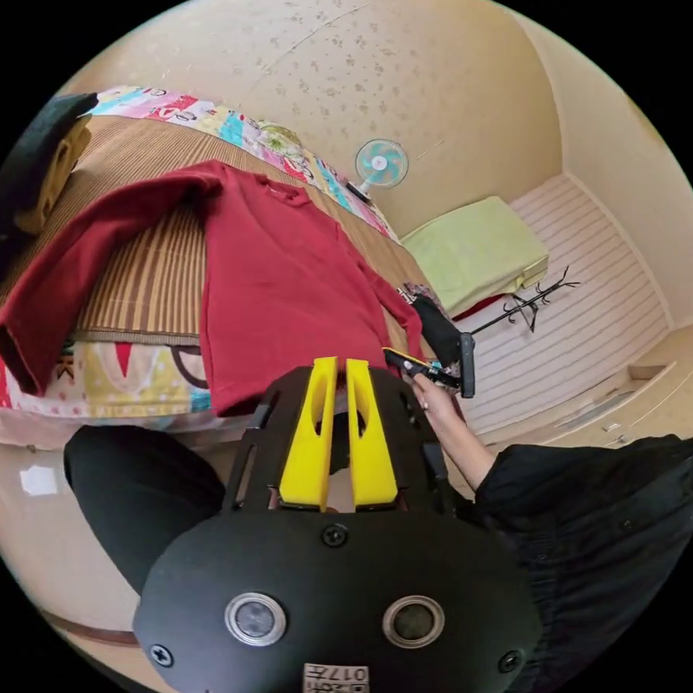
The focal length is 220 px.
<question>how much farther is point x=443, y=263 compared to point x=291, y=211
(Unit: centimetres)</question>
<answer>About 169.2 cm.</answer>
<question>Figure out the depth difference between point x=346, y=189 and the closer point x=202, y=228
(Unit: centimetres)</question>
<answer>About 107.9 cm.</answer>
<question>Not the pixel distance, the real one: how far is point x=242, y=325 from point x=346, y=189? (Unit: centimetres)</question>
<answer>About 160.4 cm.</answer>
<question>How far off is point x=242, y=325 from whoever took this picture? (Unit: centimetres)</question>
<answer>About 27.5 cm.</answer>
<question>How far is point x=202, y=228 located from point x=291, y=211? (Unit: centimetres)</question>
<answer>About 33.0 cm.</answer>
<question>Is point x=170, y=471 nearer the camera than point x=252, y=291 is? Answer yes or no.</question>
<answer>Yes.</answer>
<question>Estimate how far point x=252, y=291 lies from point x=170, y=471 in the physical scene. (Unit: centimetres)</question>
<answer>About 27.8 cm.</answer>
